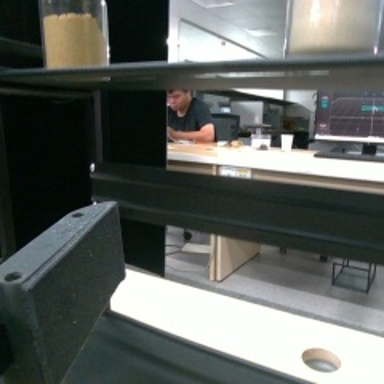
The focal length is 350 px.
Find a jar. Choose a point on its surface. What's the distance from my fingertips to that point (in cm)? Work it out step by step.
Where the fingertips would meet: at (272, 212), depth ≈ 11.2 cm
Jar: at (74, 31), depth ≈ 30.1 cm
Ahead = object depth − fingertip depth = 30.1 − 11.2 = 18.9 cm
Right of the fingertips ≈ -15.7 cm
Down from the fingertips ≈ -14.7 cm
Total distance = √(ahead² + right² + down²) = √(18.9² + (-15.7)² + (-14.7)²) = 28.6 cm
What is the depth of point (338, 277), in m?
2.43
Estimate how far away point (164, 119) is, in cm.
155.9
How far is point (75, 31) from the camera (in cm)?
30.1
